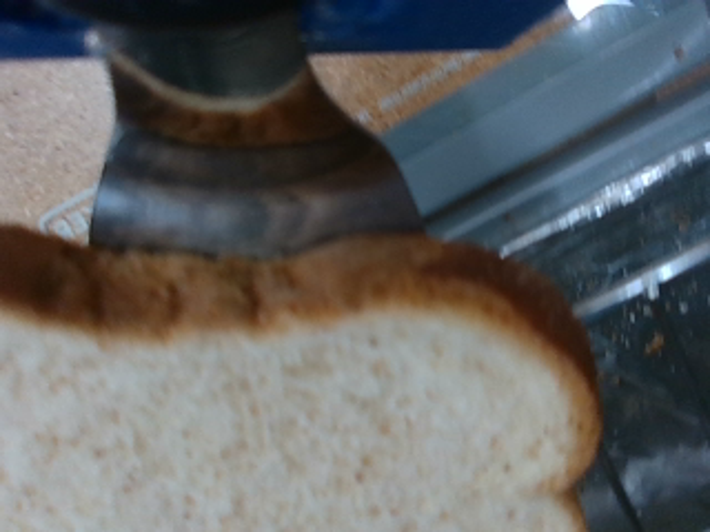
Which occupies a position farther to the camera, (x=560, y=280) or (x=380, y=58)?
(x=380, y=58)

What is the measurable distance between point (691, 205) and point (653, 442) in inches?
2.77

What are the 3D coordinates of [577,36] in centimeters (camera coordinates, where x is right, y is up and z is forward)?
(4.9, 5.2, 15.8)

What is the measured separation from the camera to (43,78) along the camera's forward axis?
0.22m

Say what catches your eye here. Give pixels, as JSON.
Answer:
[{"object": "toast", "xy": [289, 400]}]

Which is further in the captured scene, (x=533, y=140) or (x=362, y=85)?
(x=362, y=85)

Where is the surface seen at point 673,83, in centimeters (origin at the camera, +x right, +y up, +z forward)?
(7.0, 4.1, 15.6)

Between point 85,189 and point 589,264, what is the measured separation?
0.16 metres

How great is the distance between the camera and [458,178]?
163mm

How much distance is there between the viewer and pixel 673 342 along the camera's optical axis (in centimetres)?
18.2

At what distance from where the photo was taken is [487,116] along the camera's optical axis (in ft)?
0.53

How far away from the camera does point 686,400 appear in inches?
7.39

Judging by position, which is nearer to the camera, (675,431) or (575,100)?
(575,100)

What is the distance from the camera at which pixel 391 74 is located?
8.69 inches

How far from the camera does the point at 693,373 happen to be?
0.607ft

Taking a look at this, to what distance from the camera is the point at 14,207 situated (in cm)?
23.0
